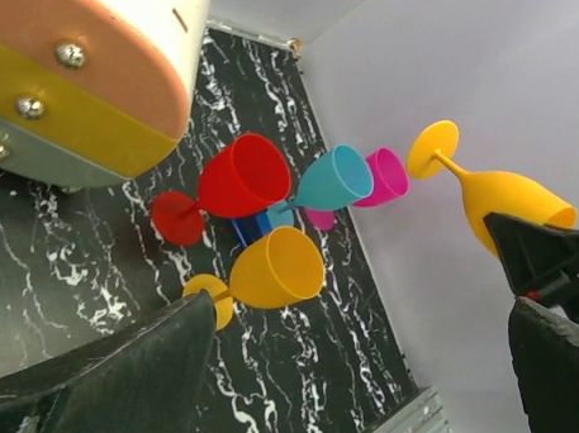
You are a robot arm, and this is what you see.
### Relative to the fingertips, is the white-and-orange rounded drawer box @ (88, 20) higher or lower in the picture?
Higher.

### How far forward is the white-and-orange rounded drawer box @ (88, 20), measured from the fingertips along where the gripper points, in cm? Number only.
26.0

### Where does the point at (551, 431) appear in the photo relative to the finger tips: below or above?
Below.

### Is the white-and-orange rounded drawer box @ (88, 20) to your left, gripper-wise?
Yes.

